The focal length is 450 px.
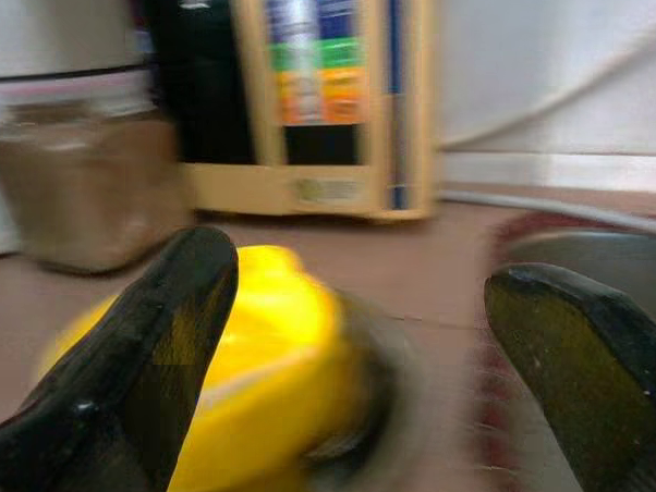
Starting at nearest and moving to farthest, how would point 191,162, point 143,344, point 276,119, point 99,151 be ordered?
point 143,344
point 99,151
point 276,119
point 191,162

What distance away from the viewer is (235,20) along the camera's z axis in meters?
0.322

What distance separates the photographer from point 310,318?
17.8 cm

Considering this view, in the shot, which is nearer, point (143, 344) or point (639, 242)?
point (143, 344)

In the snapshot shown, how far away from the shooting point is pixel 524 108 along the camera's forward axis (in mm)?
433

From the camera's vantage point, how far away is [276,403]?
0.479 feet

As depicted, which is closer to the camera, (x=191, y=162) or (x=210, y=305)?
(x=210, y=305)

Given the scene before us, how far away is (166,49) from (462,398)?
0.336 m

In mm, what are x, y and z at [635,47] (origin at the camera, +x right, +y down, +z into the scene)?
(274, -177, 380)

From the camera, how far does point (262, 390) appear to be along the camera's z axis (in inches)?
5.64

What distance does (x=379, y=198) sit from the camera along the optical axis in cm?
34.9

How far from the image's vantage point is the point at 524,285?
89mm

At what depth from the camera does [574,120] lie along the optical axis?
0.425 m

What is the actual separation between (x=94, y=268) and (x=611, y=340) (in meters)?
0.345

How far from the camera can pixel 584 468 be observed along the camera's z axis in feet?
0.238

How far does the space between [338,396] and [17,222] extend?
307 mm

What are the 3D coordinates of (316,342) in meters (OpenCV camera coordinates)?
(-0.004, 0.036, 0.163)

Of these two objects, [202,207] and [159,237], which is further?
[202,207]

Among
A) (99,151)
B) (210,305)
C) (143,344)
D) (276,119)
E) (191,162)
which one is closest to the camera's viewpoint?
(143,344)

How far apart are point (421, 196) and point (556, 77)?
0.665ft

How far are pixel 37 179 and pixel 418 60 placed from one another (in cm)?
28.0

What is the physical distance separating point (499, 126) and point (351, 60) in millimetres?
211

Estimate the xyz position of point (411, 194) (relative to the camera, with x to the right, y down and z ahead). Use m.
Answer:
(0.065, -0.041, 0.343)
